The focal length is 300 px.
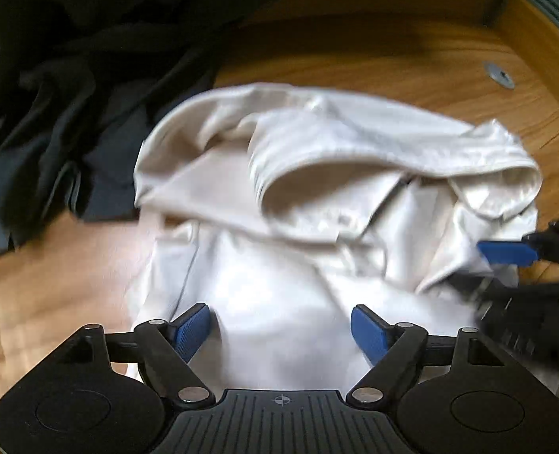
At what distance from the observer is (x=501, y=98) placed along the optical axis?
0.29 m

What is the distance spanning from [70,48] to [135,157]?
0.12 meters

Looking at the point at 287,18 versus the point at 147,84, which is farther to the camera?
the point at 287,18

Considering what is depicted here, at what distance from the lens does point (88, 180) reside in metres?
0.19

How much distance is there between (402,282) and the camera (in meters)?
0.17

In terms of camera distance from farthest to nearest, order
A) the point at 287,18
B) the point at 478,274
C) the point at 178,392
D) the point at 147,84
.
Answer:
the point at 287,18 > the point at 147,84 > the point at 478,274 > the point at 178,392

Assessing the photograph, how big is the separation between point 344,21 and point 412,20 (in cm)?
13.6

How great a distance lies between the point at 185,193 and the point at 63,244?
11.0 cm

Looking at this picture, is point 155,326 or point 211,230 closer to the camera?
point 155,326

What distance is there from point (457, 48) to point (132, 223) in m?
0.48

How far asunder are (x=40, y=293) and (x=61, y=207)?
0.231 ft

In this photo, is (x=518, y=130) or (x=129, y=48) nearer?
(x=129, y=48)

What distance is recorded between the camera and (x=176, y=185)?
18.1cm

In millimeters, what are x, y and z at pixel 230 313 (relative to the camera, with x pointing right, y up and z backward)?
(-26, -46, -150)

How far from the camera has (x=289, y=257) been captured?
16.6 cm

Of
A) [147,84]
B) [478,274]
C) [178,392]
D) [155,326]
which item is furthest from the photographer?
[147,84]

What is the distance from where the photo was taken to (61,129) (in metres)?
0.17

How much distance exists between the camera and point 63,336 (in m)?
0.16

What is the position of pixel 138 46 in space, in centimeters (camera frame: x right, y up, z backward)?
(-12.1, 15.3, -19.7)

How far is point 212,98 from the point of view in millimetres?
180

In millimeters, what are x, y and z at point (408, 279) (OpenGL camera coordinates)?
(79, -32, -169)

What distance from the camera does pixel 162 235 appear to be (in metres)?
0.18

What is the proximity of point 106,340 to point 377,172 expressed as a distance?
16.6cm
